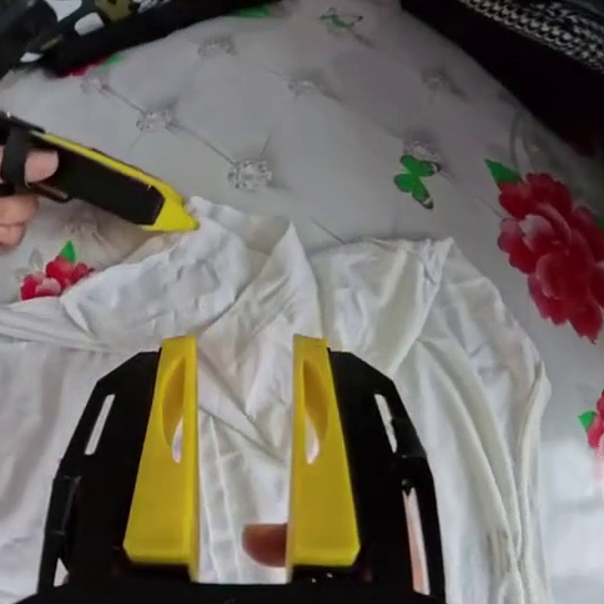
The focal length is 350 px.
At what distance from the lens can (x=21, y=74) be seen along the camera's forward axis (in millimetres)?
349

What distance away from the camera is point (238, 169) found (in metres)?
0.292

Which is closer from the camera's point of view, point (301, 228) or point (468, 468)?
point (468, 468)

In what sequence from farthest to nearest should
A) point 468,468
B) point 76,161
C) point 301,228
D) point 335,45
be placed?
1. point 335,45
2. point 301,228
3. point 468,468
4. point 76,161

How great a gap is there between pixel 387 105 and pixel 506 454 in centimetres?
32.8

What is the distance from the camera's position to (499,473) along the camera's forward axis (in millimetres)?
221

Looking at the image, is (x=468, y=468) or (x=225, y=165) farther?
(x=225, y=165)

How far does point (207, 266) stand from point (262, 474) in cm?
15.4

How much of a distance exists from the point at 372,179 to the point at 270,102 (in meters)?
0.130

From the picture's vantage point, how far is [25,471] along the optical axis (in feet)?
0.604

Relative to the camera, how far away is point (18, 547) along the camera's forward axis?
161mm

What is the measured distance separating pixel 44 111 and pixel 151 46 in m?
0.159

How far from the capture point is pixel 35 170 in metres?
0.159

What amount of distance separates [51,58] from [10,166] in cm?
33.0

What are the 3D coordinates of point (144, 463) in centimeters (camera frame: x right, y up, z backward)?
(-3.4, -3.5, -6.6)

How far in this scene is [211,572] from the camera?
18.1 cm

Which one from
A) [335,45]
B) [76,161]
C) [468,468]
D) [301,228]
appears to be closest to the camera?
[76,161]

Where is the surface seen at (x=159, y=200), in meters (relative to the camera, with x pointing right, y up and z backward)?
(-0.090, 0.069, -0.213)

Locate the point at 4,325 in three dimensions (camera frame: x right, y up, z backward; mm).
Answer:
(-241, -11, -219)

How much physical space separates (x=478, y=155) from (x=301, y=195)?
7.47 inches

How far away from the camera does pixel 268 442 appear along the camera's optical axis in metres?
0.214

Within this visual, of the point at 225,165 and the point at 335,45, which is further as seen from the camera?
the point at 335,45

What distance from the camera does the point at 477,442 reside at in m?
0.225
